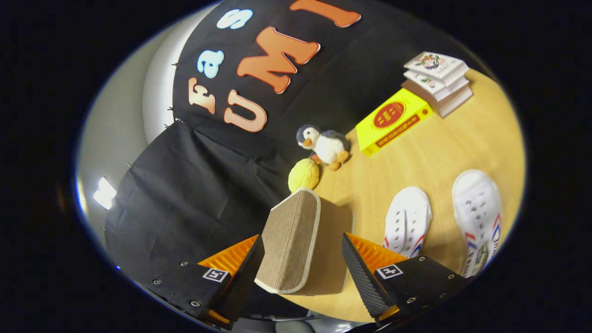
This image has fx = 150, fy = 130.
Which of these is closer to the viewer: the plush penguin or the surface at (413, 120)? Use a full sentence.
Answer: The plush penguin and the surface at (413, 120) differ in depth, and the closer of them is the surface at (413, 120).
Please compare the surface at (376, 132) and the surface at (248, 140) and say which is nearer to the camera. Use a full sentence.
Answer: The surface at (376, 132) and the surface at (248, 140) differ in depth, and the closer of them is the surface at (376, 132).
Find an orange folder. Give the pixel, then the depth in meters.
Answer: I can't find the orange folder in this picture.
Locate a tan fabric storage box and estimate the distance from the camera (meters).
Answer: (291, 243), 0.238 m
Locate the yellow flat box and estimate the distance from the camera (meters).
Answer: (392, 120), 0.381 m
Depth estimate for the wooden table at (418, 153), please. Answer in a sentence.
Answer: The distance between the camera and the wooden table at (418, 153) comes out to 0.286 m.
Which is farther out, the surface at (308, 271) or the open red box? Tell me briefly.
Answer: I can't spot any open red box.
